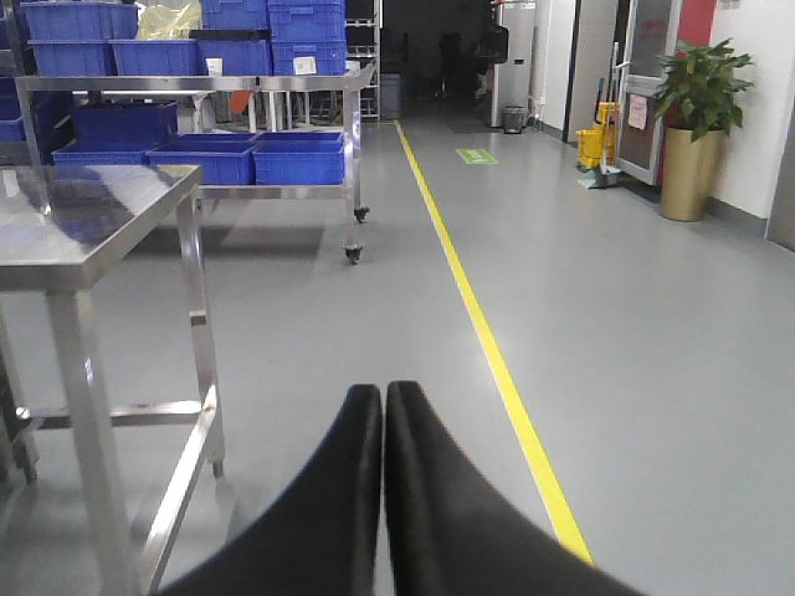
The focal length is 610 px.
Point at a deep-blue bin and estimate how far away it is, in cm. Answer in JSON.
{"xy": [282, 162], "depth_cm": 280.4}
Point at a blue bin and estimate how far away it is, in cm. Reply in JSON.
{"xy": [329, 55], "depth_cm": 275.8}
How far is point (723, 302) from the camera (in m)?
2.527
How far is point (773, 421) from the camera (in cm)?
174.7
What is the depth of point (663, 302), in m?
2.528
